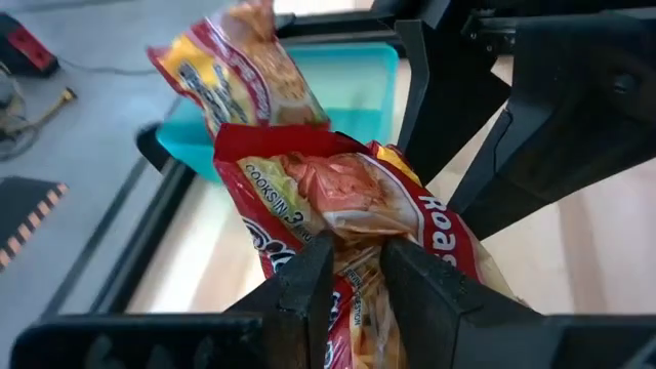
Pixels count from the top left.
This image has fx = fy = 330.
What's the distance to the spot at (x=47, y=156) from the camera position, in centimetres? 178.8 centimetres
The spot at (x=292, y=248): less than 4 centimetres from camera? no
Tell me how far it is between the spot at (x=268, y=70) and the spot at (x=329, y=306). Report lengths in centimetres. 8.8 centimetres
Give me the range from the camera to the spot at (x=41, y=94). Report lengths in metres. 2.179 metres
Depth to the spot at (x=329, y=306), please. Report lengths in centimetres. 8.8 centimetres
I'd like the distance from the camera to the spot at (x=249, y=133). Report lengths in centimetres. 10.5 centimetres
